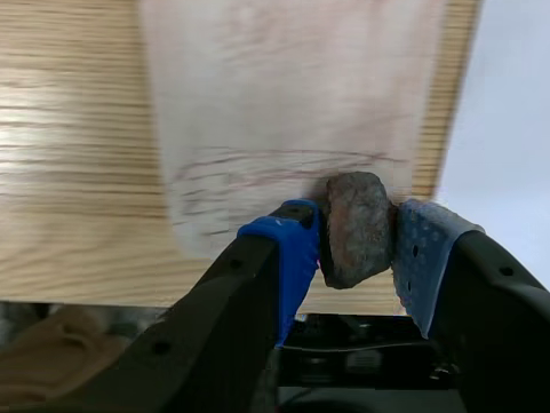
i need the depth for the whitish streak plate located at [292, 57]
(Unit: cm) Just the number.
10.6
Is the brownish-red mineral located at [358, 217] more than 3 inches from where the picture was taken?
Yes
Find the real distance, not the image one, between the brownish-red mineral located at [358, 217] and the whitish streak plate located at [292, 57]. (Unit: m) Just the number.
0.053
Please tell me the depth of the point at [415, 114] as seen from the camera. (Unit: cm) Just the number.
11.2
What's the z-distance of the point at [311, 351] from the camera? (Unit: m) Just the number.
0.421
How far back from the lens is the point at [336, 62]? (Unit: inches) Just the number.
4.2
